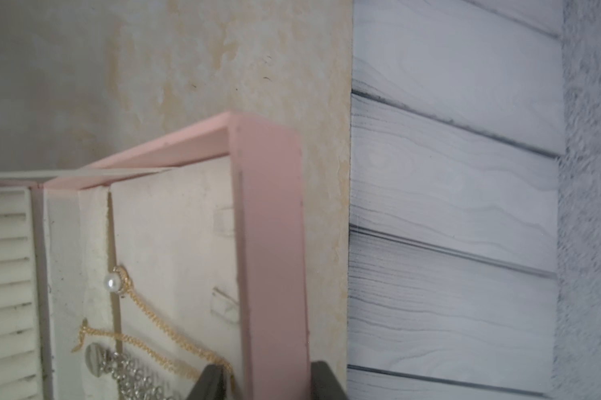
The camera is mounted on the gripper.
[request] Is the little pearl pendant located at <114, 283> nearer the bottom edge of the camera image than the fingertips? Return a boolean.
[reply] false
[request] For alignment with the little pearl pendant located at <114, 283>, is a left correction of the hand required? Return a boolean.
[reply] true
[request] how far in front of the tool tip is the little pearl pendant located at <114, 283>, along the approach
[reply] 0.043 m
